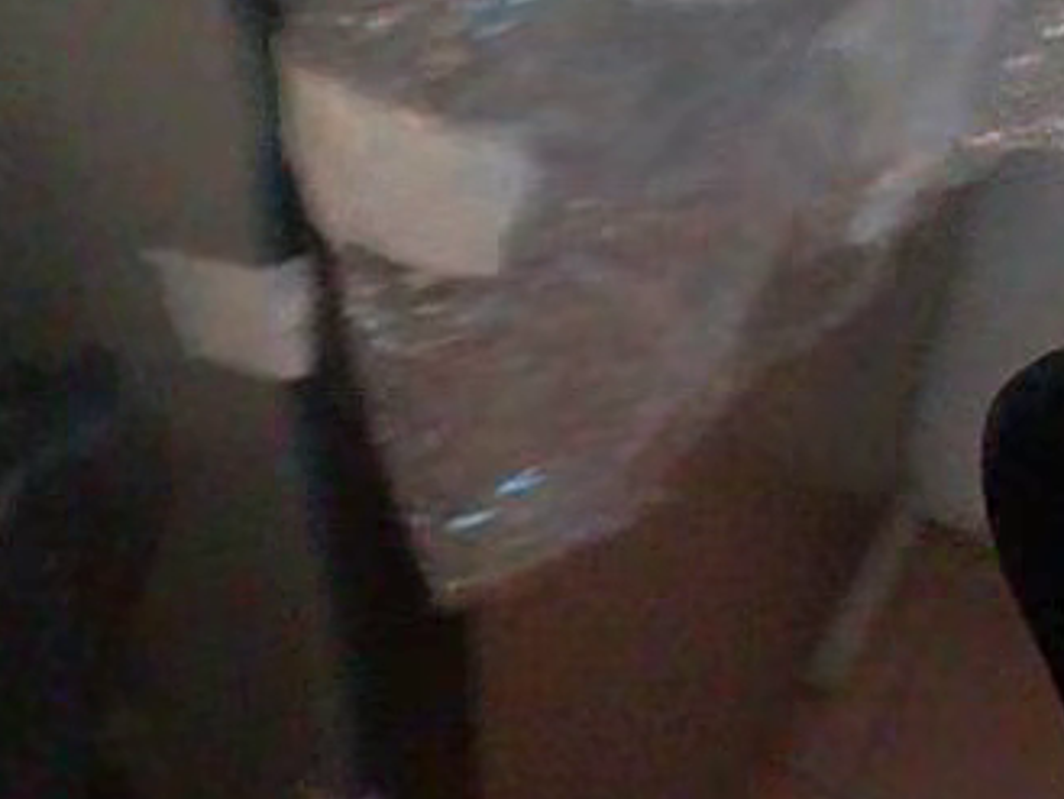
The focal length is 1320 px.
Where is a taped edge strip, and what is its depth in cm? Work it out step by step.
Pixel: (428, 192)
Edge pixels: (289, 146), (517, 217)
Span in the image = sqrt((517 - 289)**2 + (217 - 146)**2) = 239 px
Actual span ~ 5.3 cm
Depth = focal length * actual span / span in the image = 1320 * 5.3 / 239 = 29.3 cm
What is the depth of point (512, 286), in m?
0.291
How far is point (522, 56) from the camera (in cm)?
26.4
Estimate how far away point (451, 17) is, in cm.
25.4
